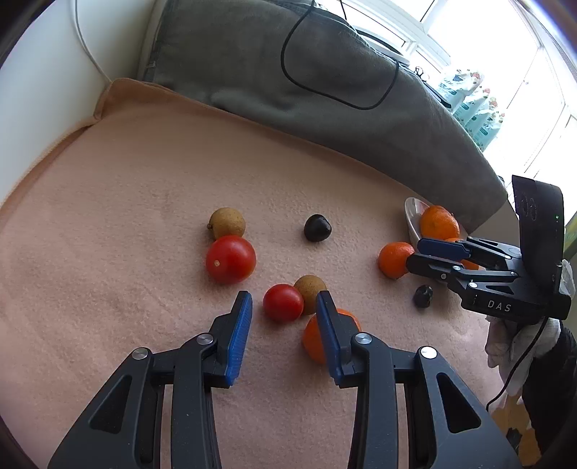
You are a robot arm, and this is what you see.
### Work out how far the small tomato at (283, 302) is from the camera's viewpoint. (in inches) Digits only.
5.0

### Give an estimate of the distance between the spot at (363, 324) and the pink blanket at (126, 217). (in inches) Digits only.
7.9

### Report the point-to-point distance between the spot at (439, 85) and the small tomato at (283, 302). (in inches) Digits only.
26.8

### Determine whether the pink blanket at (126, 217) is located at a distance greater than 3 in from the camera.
Yes

